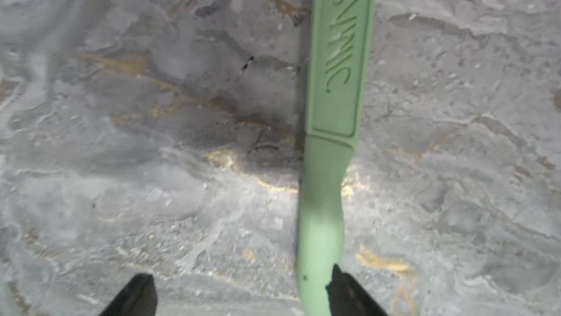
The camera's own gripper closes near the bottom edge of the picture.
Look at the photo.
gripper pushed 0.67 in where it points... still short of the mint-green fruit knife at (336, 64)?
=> Yes.
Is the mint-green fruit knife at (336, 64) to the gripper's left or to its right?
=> Pretty sure it's right.
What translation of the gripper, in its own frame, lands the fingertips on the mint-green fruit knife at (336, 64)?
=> It's 1.3 in to the right, 2.4 in up and 1.5 in forward.
